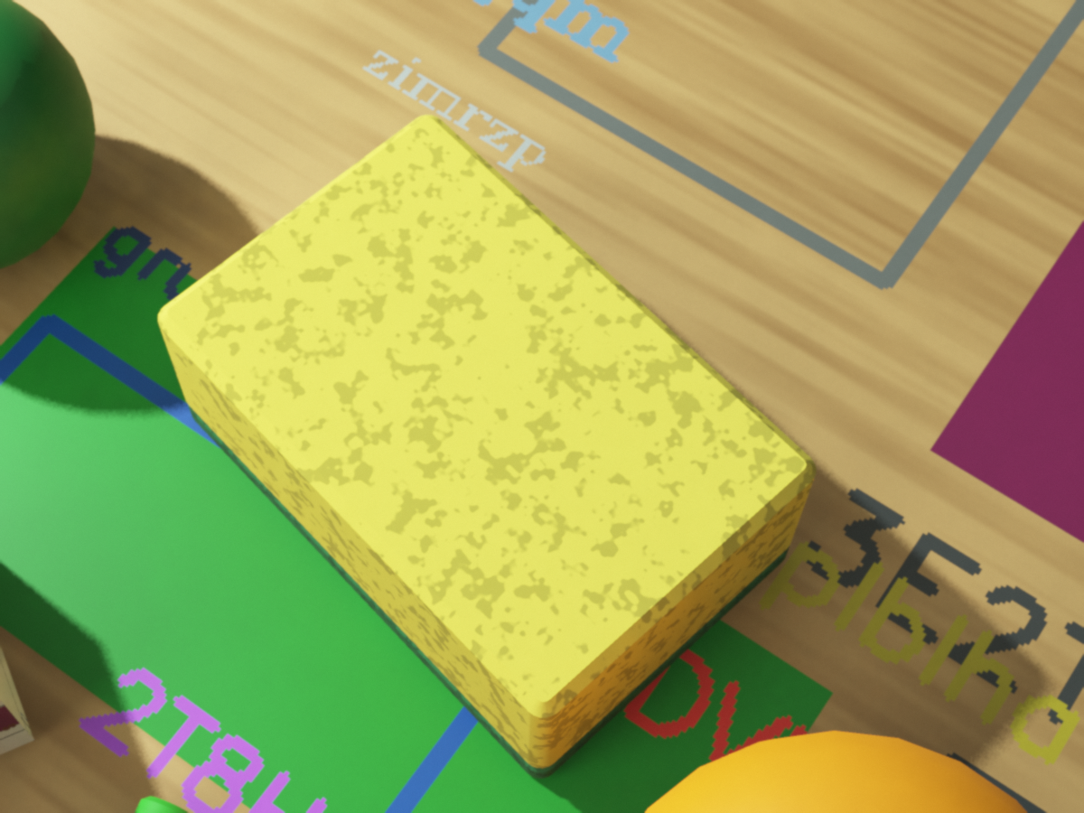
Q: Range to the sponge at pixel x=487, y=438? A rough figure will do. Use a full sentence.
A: The sponge at pixel x=487, y=438 sits 12 inches from the camera.
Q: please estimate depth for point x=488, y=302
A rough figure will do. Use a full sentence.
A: The picture puts point x=488, y=302 at a depth of 13 inches.
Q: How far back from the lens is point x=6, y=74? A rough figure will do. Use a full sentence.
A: The camera sees point x=6, y=74 at a depth of 13 inches.
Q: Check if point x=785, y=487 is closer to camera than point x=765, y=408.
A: yes
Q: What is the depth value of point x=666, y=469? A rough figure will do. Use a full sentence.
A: The distance between the camera and point x=666, y=469 comes out to 12 inches.
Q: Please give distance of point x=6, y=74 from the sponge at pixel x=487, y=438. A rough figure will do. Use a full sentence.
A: Measured point to point, point x=6, y=74 and the sponge at pixel x=487, y=438 are 4 inches apart.
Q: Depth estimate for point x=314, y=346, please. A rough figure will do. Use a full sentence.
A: Point x=314, y=346 sits 13 inches from the camera.
